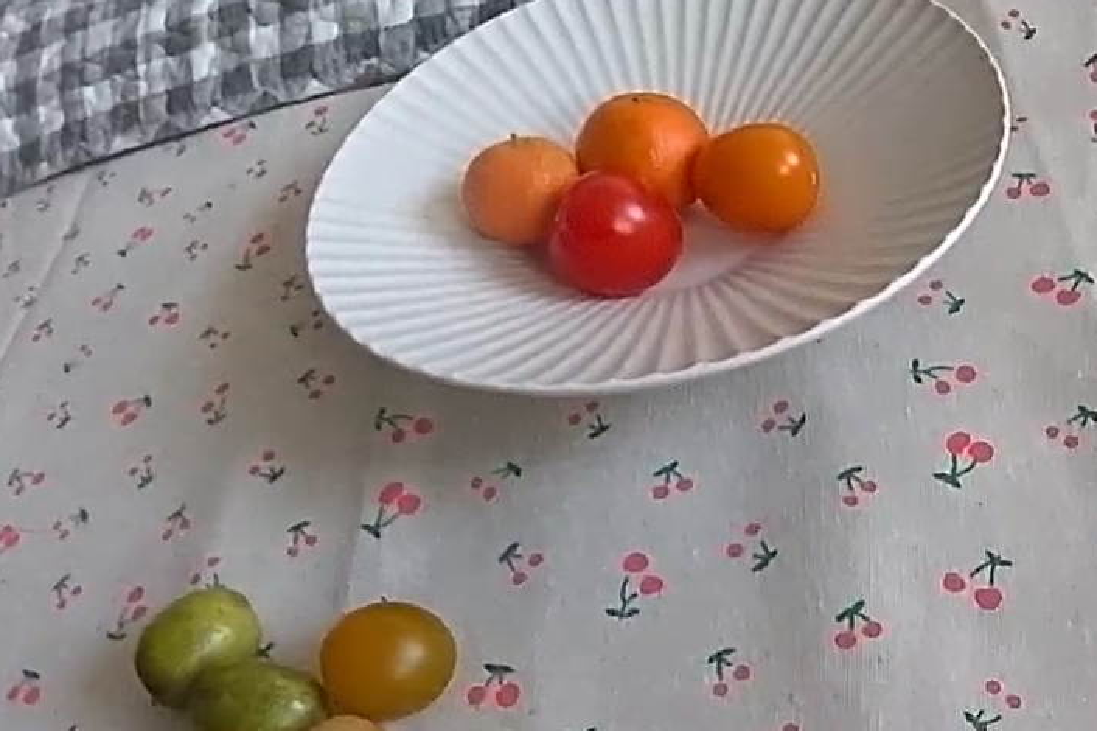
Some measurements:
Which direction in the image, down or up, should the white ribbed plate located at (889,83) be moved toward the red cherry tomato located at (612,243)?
down
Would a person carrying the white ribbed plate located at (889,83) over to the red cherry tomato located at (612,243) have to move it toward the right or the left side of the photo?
left
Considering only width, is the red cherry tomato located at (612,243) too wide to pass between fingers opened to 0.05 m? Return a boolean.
False
